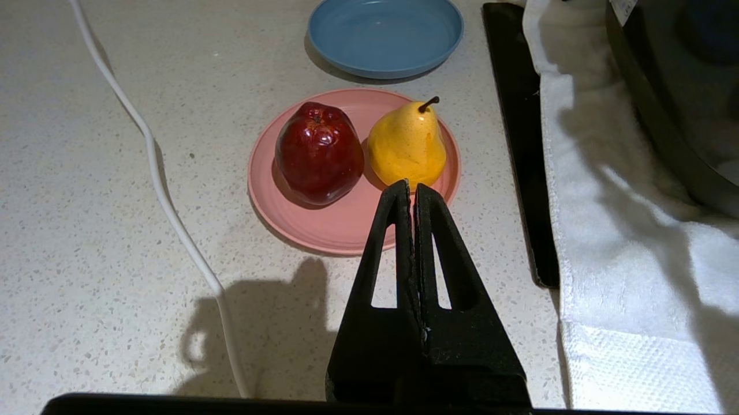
**Question:** Identify whichever of the yellow pear at (407, 144) and the blue plate at (386, 34) lies farther from the camera.
**Answer:** The blue plate.

**Question:** How far off is pixel (290, 217) from the yellow pear at (407, 144)?
**Answer:** 11.1 centimetres.

**Question:** what is distance of the pink plate at (323, 225) to the camera
**Answer:** 30.3 centimetres.

**Question:** Need depth of the red apple at (317, 152) from the camera.
**Answer:** 26.1 centimetres.

